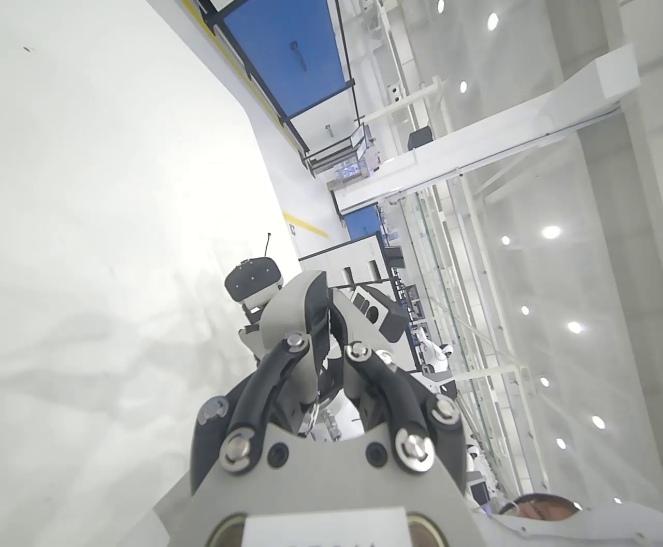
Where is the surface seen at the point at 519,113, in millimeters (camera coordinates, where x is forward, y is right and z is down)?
(2575, 2172, -1979)

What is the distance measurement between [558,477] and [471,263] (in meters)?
4.165

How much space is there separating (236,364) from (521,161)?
455.1 centimetres

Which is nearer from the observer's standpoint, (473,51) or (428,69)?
(473,51)

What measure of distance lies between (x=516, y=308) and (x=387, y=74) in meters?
4.907

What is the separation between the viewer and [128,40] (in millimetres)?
263

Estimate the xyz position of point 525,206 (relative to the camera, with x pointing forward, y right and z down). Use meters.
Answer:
(3.387, 2.913, -1.202)

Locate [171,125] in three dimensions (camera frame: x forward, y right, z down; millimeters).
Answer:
(301, -203, -213)

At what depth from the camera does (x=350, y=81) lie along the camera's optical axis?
94.20 inches

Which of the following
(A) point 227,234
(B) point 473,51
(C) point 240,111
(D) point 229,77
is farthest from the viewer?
(B) point 473,51

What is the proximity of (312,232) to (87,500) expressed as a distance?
2.615m

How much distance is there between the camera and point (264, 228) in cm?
45.8

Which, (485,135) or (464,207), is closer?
(485,135)

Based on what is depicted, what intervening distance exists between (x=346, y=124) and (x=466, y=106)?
7.589 ft

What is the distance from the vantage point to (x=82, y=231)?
0.175 metres

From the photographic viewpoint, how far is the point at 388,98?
434.5 cm

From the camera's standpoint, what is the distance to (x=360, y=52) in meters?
4.333

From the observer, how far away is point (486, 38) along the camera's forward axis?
3047 mm

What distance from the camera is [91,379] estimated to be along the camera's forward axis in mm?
155

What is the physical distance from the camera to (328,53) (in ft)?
6.601

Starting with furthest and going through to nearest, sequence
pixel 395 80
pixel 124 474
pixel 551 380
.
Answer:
pixel 395 80
pixel 551 380
pixel 124 474

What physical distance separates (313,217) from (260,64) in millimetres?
1419

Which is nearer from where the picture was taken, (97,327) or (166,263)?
(97,327)
